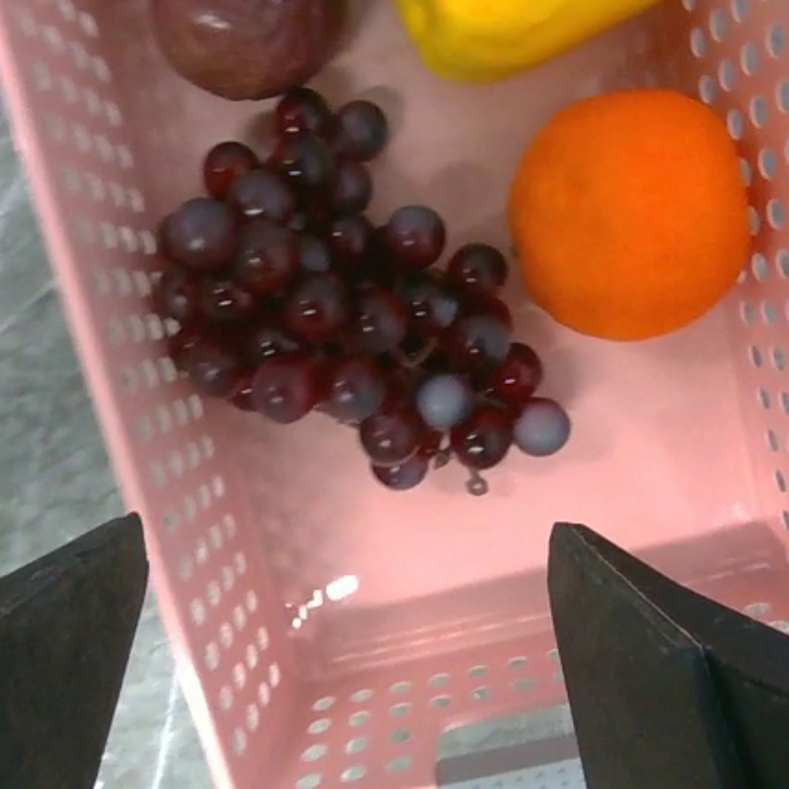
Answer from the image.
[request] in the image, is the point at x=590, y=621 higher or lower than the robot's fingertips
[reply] Lower
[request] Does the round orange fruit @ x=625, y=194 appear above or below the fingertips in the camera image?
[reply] Above
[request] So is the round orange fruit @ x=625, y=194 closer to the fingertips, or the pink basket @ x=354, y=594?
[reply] The round orange fruit
